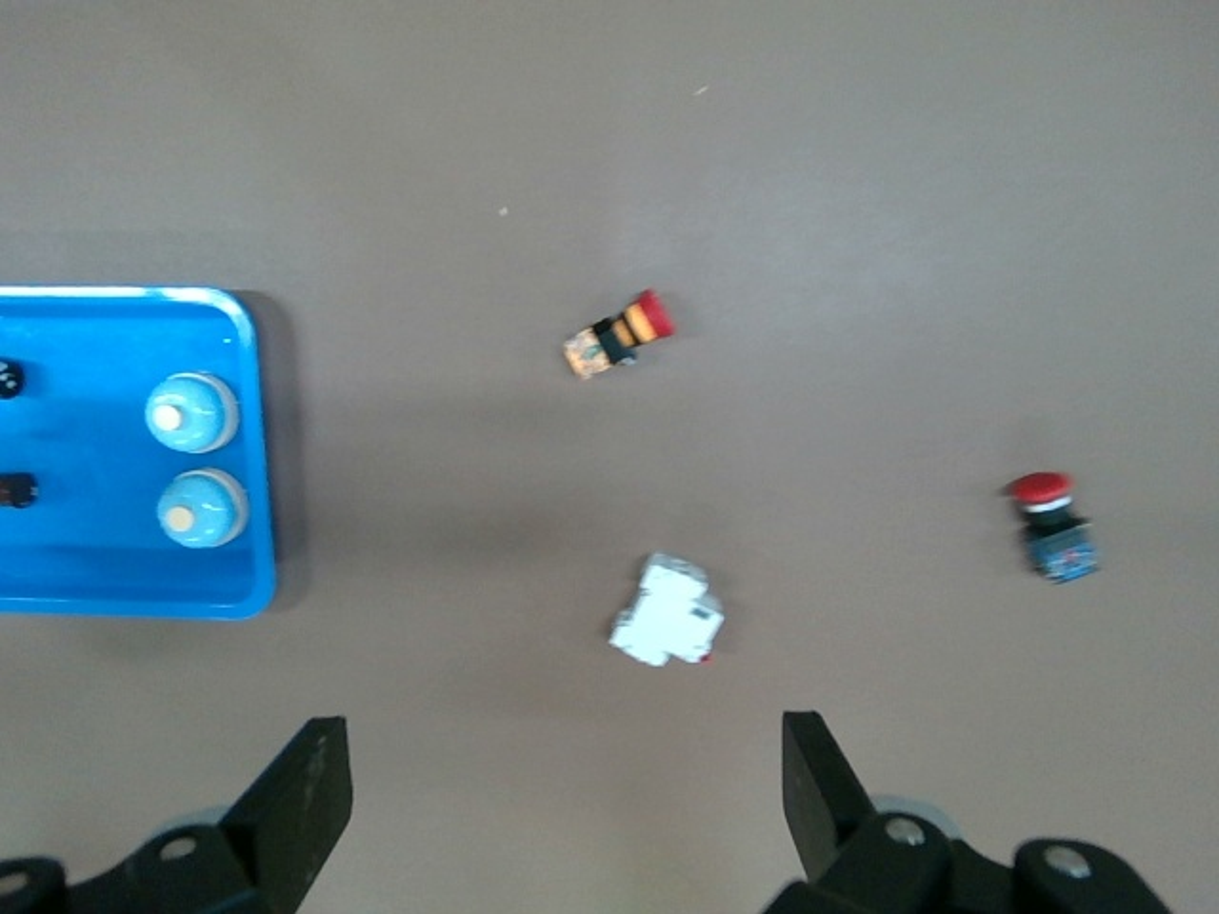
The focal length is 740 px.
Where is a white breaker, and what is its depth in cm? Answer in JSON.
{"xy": [667, 612], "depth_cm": 56.4}
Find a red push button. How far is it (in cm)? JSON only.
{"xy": [1050, 526], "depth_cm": 54.6}
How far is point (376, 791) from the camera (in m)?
0.649
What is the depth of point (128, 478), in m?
0.603
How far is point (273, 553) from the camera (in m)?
0.582
